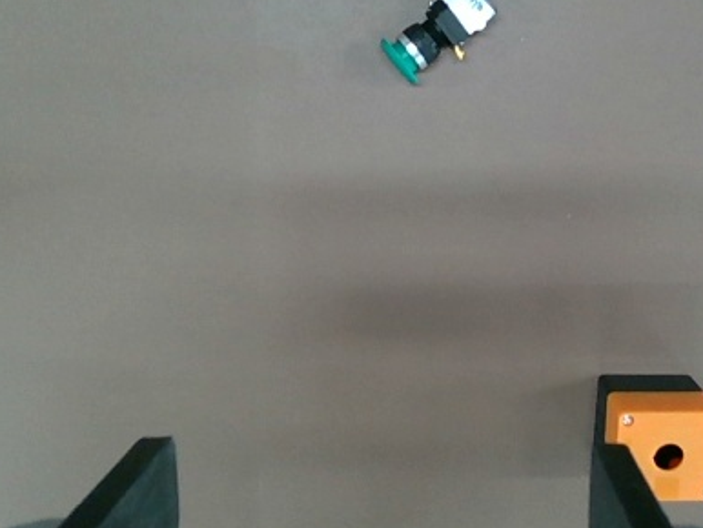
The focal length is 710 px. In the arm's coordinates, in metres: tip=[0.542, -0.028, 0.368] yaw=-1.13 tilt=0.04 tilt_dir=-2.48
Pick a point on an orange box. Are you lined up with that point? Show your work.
Orange box: pixel (667, 437)
Where the gripper would land: (411, 202)
Error right in the image ≈ 0.180 m
Error up in the image ≈ -0.166 m
Image right, in the arm's axes = (cos(yaw), sin(yaw)) = (cos(-1.13), sin(-1.13)) = (0.427, -0.904)
Image up, in the arm's axes = (-sin(yaw), cos(yaw)) = (0.904, 0.427)
Move = error right × image right + error up × image up = 0.180 × (0.427, -0.904) + (-0.166) × (0.904, 0.427) = (-0.073, -0.234) m
Target = tip + move = (0.542, -0.028) + (-0.073, -0.234) = (0.469, -0.262) m
Distance to move = √((-0.073)² + (-0.234)²) = 0.245 m
Lined up (within 0.02 m)? 0.245 ≥ 0.02, so no
